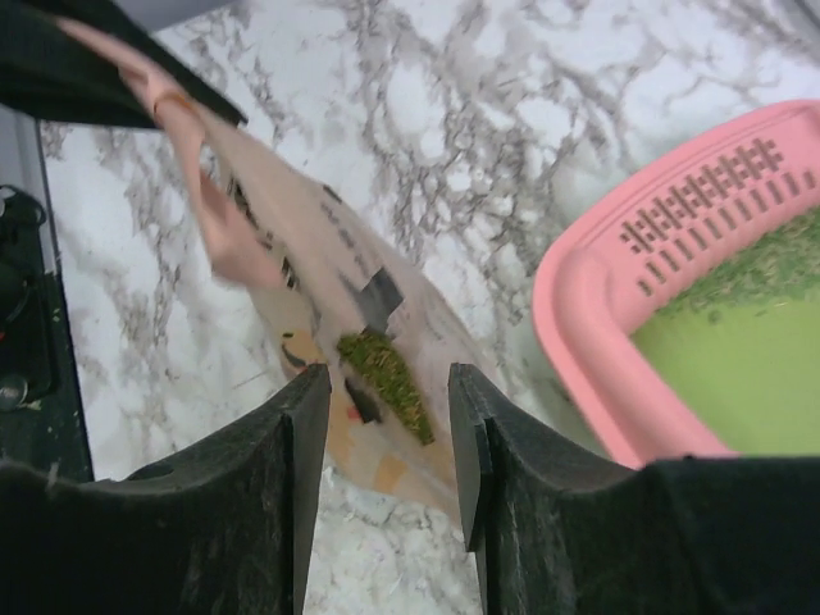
| L/R of the marble at column 470, row 122 w.r.t. gripper | right |
| end effector approach offset of the marble at column 470, row 122 | 34 cm |
